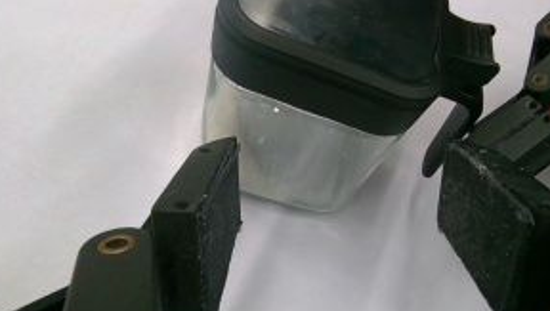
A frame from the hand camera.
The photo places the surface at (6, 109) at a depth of 7 in.
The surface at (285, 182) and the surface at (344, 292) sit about 2 in from each other.
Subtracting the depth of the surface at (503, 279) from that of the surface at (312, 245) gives 4 in.
